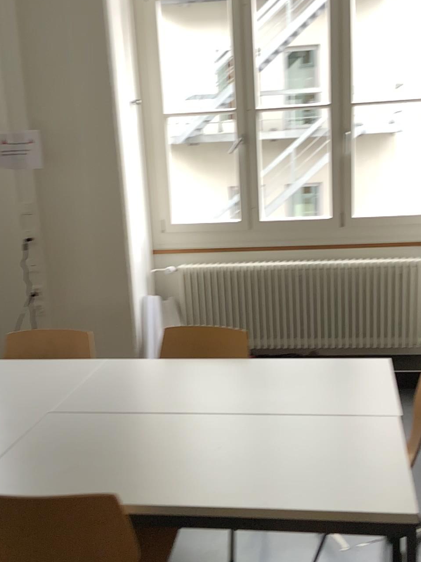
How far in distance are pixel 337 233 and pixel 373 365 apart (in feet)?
7.21

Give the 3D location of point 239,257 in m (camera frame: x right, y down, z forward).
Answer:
(0.20, -0.16, 4.81)

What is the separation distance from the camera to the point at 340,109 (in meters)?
4.57

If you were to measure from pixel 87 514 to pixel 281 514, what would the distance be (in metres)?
0.48

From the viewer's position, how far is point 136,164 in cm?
458

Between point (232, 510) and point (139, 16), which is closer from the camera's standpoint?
point (232, 510)

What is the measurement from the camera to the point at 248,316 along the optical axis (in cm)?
480

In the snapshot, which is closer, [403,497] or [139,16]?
[403,497]

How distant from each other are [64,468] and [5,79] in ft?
9.94

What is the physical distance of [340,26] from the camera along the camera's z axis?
176 inches

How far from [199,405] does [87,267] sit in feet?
7.33

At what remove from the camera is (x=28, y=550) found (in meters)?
1.84

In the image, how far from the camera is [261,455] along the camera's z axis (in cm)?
201

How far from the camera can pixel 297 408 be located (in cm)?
234

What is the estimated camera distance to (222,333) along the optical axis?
10.3ft

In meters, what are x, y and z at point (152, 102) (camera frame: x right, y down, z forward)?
(-0.38, -1.20, 4.75)

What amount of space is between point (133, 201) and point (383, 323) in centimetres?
184

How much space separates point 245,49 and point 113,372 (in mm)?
2648

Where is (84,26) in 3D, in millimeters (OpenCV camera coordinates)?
(-744, -1497, 4186)

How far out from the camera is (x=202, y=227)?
192 inches
